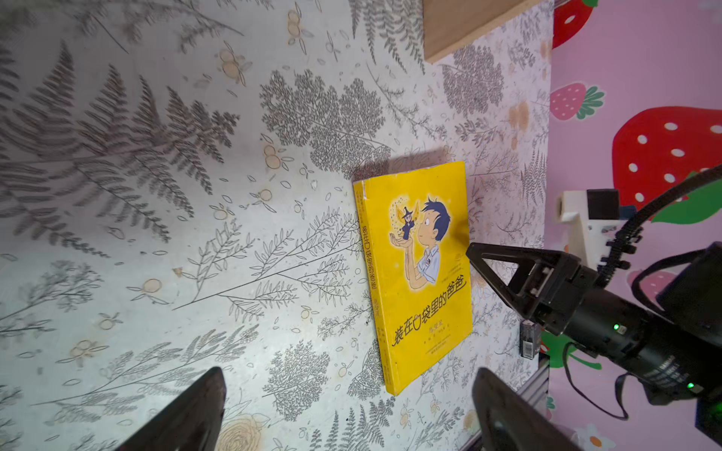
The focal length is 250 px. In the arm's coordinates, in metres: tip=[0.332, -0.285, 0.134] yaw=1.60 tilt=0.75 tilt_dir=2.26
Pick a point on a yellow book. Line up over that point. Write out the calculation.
Yellow book: pixel (412, 205)
Spot straight below the gripper: (259, 302)
Error right in the image ≈ 0.145 m
Error up in the image ≈ 0.071 m
Image right, in the arm's axes = (cos(yaw), sin(yaw)) = (cos(1.60), sin(1.60)) = (-0.029, 1.000)
Image up, in the arm's axes = (-sin(yaw), cos(yaw)) = (-1.000, -0.029)
Move = error right × image right + error up × image up = 0.145 × (-0.029, 1.000) + 0.071 × (-1.000, -0.029) = (-0.075, 0.143) m
Goal = tip + move = (0.332, -0.285) + (-0.075, 0.143) = (0.257, -0.142) m
Length of the move = √((-0.075)² + 0.143²) = 0.161 m
Lined up before moving (within 0.02 m)? 0.161 ≥ 0.02, so no
